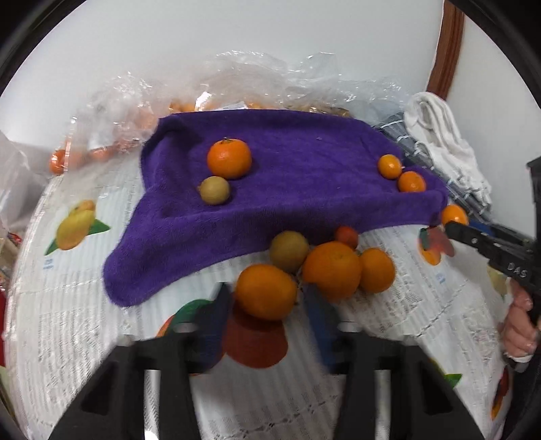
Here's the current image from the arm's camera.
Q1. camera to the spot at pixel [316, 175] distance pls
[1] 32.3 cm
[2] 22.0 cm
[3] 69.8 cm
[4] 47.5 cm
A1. [2]

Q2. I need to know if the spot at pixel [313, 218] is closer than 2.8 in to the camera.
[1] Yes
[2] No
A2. [2]

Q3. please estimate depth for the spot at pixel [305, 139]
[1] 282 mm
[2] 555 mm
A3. [1]

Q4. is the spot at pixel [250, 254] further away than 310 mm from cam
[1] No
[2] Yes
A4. [1]

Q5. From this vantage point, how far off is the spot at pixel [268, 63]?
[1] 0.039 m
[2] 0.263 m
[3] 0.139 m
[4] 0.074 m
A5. [2]

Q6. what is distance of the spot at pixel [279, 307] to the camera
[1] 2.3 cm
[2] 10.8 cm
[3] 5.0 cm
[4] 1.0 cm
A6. [2]

